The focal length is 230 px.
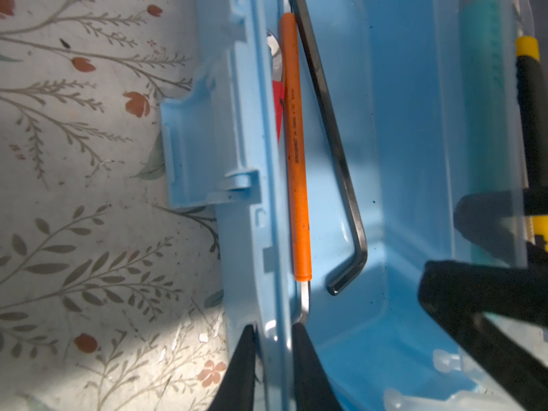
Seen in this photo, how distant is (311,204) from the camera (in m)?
0.159

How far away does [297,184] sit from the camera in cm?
14.5

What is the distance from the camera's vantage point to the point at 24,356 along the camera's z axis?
0.305ft

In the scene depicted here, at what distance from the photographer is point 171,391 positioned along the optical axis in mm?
118

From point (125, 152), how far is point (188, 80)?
0.162 ft

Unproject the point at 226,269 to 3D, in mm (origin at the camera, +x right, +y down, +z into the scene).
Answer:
(-25, 32, 123)

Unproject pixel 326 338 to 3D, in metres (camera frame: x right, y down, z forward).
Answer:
(0.037, 0.087, 0.162)

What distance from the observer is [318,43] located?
16.0 cm

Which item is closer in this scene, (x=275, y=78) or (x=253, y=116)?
(x=253, y=116)

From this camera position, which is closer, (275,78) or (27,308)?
(27,308)

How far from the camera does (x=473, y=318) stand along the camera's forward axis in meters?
0.061

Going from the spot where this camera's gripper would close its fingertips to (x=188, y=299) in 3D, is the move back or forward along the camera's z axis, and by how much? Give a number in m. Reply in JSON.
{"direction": "forward", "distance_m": 0.029}

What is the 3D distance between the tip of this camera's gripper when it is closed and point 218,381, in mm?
63

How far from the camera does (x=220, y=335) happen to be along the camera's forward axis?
131 millimetres

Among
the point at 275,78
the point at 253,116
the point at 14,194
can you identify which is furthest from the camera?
the point at 275,78

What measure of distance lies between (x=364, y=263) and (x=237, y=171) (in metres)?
0.139

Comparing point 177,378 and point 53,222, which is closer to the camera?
point 53,222

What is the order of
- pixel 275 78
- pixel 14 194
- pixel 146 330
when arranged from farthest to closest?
pixel 275 78 → pixel 146 330 → pixel 14 194

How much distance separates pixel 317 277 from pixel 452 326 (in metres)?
0.098

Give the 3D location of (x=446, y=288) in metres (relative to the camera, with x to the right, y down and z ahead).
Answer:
(0.049, 0.022, 0.065)

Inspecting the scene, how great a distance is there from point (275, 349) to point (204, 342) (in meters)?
0.066

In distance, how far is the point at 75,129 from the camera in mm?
102

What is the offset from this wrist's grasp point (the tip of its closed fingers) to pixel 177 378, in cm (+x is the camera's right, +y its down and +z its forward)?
(-4.9, 3.4, 2.6)

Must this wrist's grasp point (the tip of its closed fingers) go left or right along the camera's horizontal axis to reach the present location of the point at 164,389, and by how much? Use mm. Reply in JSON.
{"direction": "left", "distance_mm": 55}

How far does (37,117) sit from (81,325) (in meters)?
0.085

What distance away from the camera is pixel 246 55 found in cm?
6.8

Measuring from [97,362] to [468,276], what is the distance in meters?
0.146
